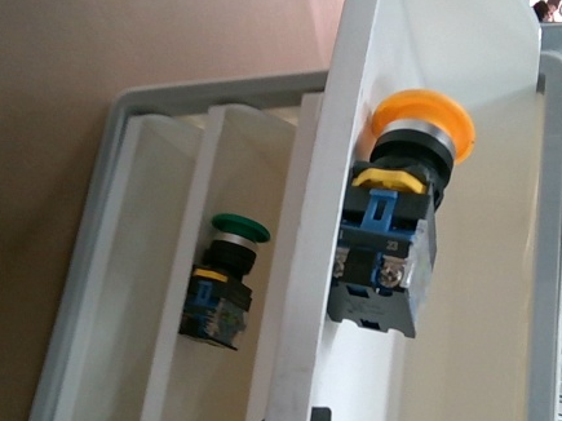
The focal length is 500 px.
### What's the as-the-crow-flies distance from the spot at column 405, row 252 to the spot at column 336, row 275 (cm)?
2.4 centimeters

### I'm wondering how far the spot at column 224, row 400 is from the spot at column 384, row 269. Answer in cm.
18.1 centimeters

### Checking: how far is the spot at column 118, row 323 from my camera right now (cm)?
32.6 centimeters

